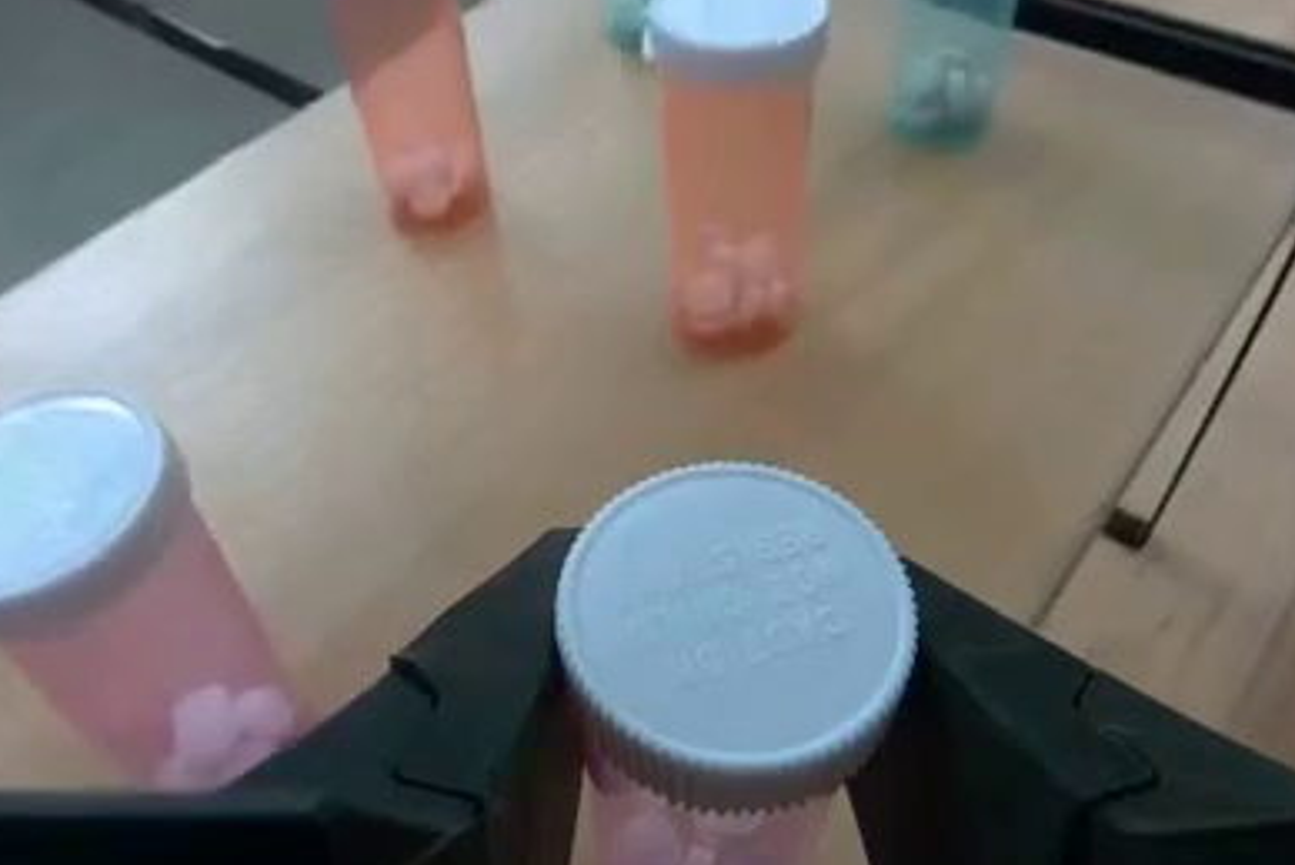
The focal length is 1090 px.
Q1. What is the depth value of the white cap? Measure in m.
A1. 0.080 m

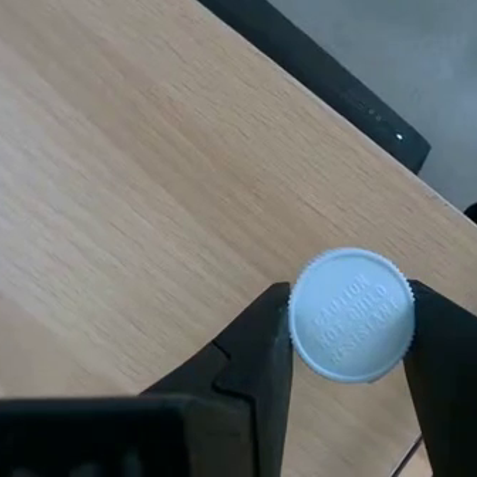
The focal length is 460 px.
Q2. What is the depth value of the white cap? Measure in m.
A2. 0.090 m

